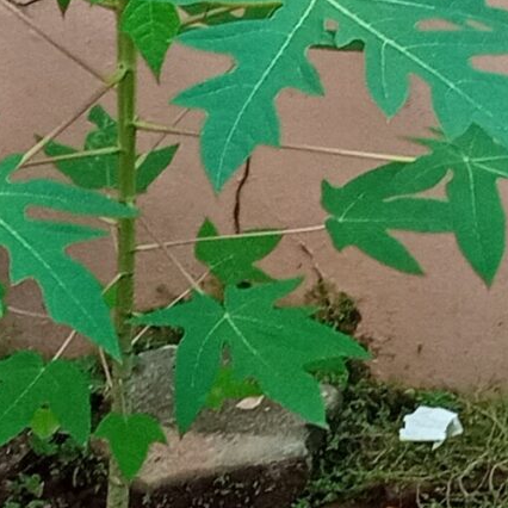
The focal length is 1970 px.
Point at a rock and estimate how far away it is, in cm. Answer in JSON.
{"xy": [220, 452], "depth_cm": 251.4}
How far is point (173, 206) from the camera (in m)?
2.742
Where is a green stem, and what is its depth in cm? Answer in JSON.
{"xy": [119, 315], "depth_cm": 217.5}
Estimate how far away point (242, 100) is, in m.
1.705
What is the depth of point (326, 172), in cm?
266.5
